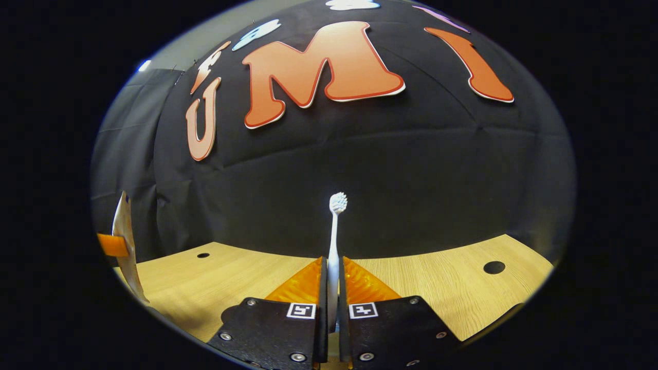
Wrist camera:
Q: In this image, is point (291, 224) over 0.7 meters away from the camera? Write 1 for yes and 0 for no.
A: 0
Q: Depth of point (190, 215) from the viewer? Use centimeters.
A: 63.3 centimeters
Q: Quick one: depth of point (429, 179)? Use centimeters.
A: 28.4 centimeters
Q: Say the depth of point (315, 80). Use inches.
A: 11.1 inches
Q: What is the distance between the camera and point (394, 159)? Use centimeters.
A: 29.6 centimeters
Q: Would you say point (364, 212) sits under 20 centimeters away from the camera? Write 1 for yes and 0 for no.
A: 0
